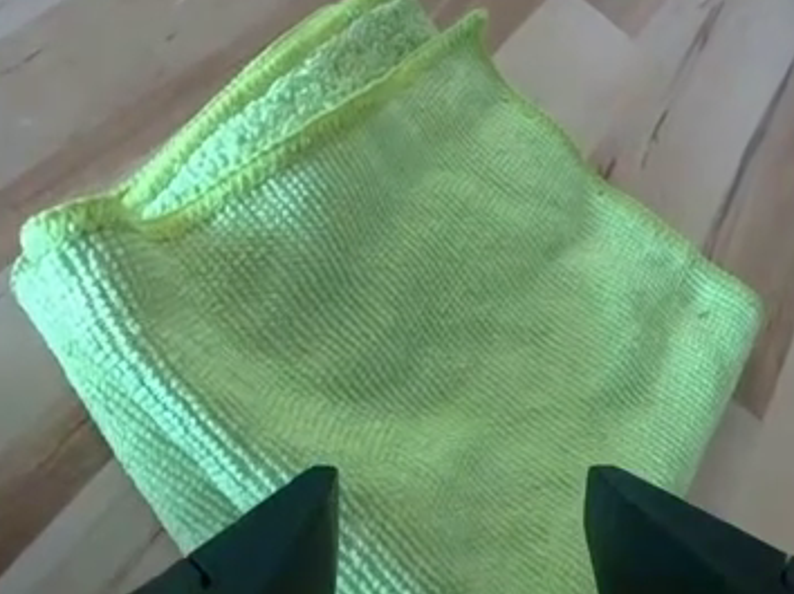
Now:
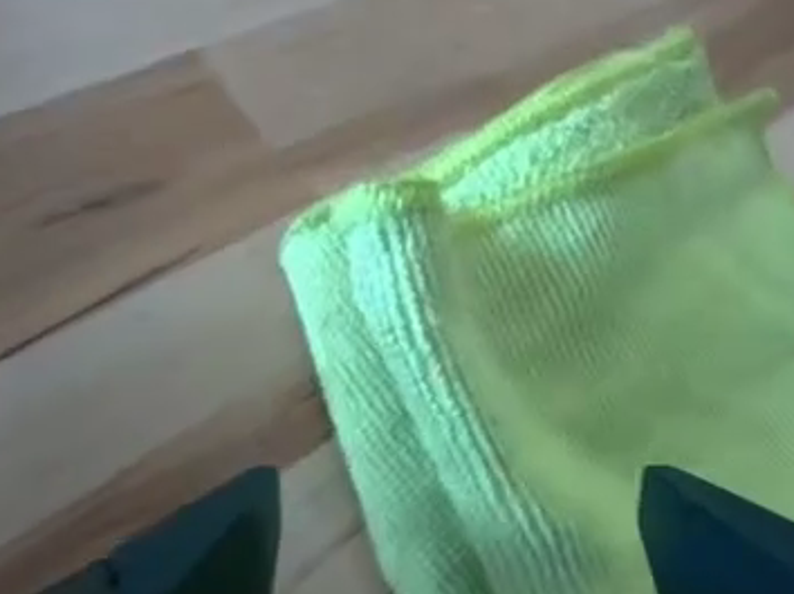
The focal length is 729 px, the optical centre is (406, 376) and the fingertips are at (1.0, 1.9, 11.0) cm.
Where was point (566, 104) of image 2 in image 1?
[266, 78]
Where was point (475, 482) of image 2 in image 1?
[218, 462]
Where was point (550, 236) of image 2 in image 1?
[264, 214]
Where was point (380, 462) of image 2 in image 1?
[153, 467]
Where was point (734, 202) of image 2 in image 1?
[467, 127]
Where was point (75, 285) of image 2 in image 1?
out of view
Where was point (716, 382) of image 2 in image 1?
[473, 303]
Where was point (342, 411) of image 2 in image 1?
[108, 428]
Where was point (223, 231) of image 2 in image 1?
out of view
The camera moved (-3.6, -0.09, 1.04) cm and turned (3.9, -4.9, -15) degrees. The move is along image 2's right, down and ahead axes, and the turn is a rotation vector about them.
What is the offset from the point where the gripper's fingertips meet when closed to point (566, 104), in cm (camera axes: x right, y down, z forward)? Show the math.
In image 1: (266, 78)
Lens distortion: small
With the camera's turn undone = (266, 78) rotated by (-3.9, 4.9, 15) degrees = (404, 119)
Parallax in x = 404 - 566 = -162 px
Pixels from centre = 404 - 406 = -2 px
Depth = (focal length × move right - pixels from centre × move ahead) / parallax = (729 × (-3.6) - (-2) × 1.04) / (-162) = (-2624.4 - (-2.08)) / (-162) = -2622.32 / (-162) = 16.2 cm
Right of the camera = (x - centre x) × depth / focal length = (566 - 406) × 16.2 / 729 = 3.6 cm
Down from the camera = (y - centre y) × depth / focal length = (104 - 376) × 16.2 / 729 = -6.0 cm
From the fingertips = (right, down, depth) - fingertips = (3.6, -6.0, 16.2) - (1.0, 1.9, 11.0) = (2.6, -7.9, 5.2) cm
Between the fingers? no
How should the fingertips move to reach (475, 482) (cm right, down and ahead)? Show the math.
In image 1: (218, 462)
Lens distortion: small
With the camera's turn undone = (218, 462) rotated by (-3.9, 4.9, 15) degrees = (259, 467)
Parallax in x = 259 - 475 = -216 px
Pixels from centre = 259 - 406 = -147 px
Depth = (focal length × move right - pixels from centre × move ahead) / parallax = (729 × (-3.6) - (-147) × 1.04) / (-216) = (-2624.4 - (-152.88)) / (-216) = -2471.52 / (-216) = 11.4 cm
Right of the camera = (x - centre x) × depth / focal length = (475 - 406) × 11.4 / 729 = 1.1 cm
Down from the camera = (y - centre y) × depth / focal length = (482 - 376) × 11.4 / 729 = 1.7 cm
From the fingertips = (right, down, depth) - fingertips = (1.1, 1.7, 11.4) - (1.0, 1.9, 11.0) = (0.1, -0.2, 0.4) cm
Between the fingers? maybe
